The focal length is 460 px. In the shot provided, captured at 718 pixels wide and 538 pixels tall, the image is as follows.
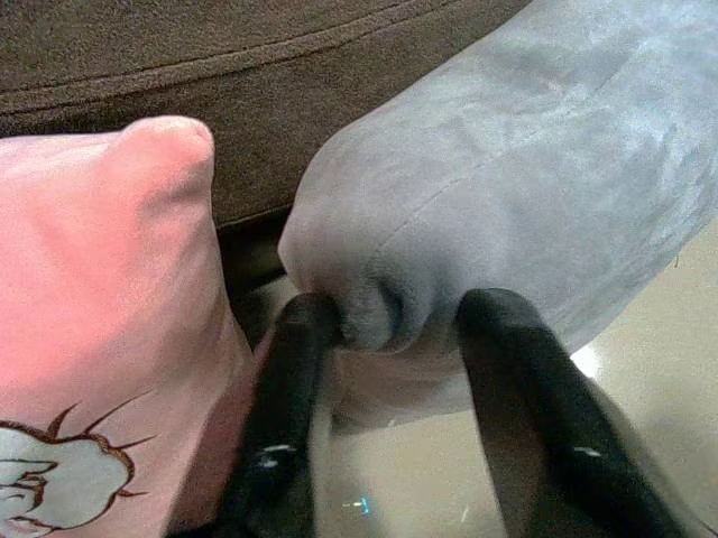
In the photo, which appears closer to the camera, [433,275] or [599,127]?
[433,275]

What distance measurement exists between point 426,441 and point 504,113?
0.386 metres

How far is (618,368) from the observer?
0.494 m

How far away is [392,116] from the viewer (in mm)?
138

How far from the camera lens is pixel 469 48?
0.175 meters

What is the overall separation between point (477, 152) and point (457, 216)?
0.022 metres

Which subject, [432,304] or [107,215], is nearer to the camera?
[432,304]

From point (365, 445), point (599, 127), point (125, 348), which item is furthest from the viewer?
point (365, 445)

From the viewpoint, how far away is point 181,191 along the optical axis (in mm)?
143

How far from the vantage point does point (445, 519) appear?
0.425 meters

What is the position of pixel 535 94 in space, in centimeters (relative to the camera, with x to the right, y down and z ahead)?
(5.0, -5.1, 13.2)

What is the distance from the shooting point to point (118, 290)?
0.474 feet

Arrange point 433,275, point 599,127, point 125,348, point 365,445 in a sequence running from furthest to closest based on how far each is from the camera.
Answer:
point 365,445 > point 125,348 > point 599,127 > point 433,275

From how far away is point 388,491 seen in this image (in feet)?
1.412

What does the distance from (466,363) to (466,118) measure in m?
0.066

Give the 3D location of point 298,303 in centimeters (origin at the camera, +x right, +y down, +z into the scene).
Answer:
(-1.3, 0.7, 9.2)

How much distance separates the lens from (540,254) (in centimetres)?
11.3

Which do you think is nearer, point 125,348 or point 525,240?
point 525,240

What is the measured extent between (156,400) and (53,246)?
0.070 m

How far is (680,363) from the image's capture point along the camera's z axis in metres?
0.504

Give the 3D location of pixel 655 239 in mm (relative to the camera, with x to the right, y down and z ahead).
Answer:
(103, -11, 160)

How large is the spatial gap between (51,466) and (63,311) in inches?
3.00
